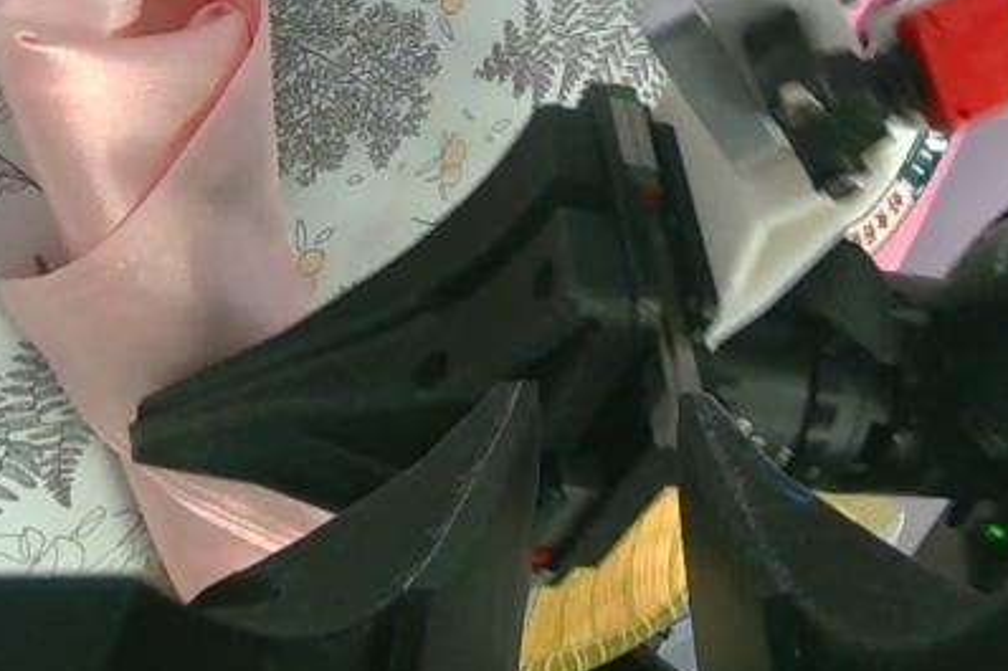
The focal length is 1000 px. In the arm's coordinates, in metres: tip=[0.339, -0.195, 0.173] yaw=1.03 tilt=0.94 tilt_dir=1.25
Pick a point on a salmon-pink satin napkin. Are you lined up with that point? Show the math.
Salmon-pink satin napkin: pixel (122, 29)
Where the gripper would land if lowered vertically: (169, 165)
Error right in the image ≈ 0.007 m, after correcting for the viewing angle (in raw pixels, the point is left of the landing spot)
Error up in the image ≈ 0.023 m
Image right, in the arm's axes = (cos(yaw), sin(yaw)) = (cos(1.03), sin(1.03)) = (0.515, 0.857)
Image up, in the arm's axes = (-sin(yaw), cos(yaw)) = (-0.857, 0.515)
Move = error right × image right + error up × image up = 0.007 × (0.515, 0.857) + 0.023 × (-0.857, 0.515) = (-0.016, 0.018) m
Goal = tip + move = (0.339, -0.195) + (-0.016, 0.018) = (0.323, -0.177) m
Distance to move = √((-0.016)² + 0.018²) = 0.024 m
Lined up (within 0.02 m)? 0.024 ≥ 0.02, so no
